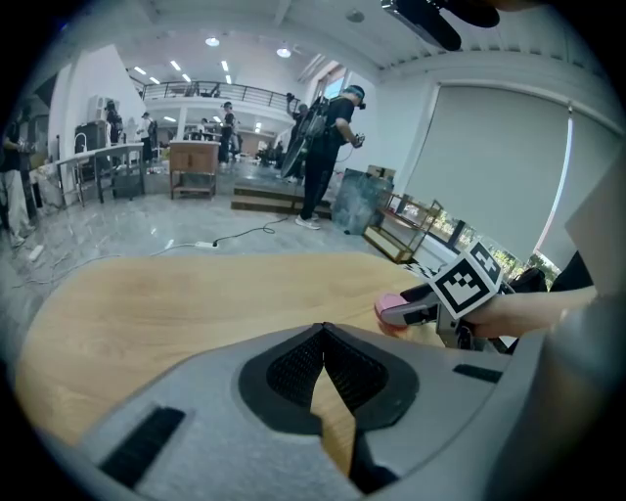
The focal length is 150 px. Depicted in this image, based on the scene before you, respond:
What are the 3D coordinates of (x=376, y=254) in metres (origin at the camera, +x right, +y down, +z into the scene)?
(0.646, 0.041, 1.586)

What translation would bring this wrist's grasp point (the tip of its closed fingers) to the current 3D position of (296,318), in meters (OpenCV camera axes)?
(-0.042, 0.055, 0.115)

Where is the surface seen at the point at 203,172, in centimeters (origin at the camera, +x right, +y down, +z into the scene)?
(-142.0, -98.1, 145.3)

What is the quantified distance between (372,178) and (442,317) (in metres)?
1.72

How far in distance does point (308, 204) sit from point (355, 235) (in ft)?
2.45

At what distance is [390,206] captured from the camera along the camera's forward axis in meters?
1.87

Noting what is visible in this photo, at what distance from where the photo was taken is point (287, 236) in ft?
4.61

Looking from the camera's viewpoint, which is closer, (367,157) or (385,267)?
(385,267)

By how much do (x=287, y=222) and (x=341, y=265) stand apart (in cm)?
140.2

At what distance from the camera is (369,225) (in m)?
1.91

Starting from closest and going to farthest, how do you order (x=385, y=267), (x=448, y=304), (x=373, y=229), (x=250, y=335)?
(x=448, y=304) → (x=250, y=335) → (x=385, y=267) → (x=373, y=229)

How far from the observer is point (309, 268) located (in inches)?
13.45

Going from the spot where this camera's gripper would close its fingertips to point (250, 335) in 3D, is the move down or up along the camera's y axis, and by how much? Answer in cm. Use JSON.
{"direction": "down", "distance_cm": 6.4}

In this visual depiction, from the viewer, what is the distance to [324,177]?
4.612 feet

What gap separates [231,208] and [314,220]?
103.7 centimetres

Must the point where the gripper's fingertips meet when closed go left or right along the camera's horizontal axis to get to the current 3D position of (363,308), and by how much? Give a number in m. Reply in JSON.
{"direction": "right", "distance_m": 0.083}

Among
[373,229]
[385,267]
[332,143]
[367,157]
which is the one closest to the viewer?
[385,267]

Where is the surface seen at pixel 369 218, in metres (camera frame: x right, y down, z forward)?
(0.665, -0.423, 1.846)

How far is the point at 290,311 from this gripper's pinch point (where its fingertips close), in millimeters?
142

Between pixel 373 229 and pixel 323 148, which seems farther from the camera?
pixel 373 229

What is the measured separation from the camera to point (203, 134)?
229.8 cm

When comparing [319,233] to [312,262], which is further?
[319,233]

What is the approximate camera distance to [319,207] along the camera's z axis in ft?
7.33

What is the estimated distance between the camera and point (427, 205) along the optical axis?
5.102 ft

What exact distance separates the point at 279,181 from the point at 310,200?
145.4 centimetres

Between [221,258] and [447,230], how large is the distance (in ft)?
6.69

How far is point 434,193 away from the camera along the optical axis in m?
1.46
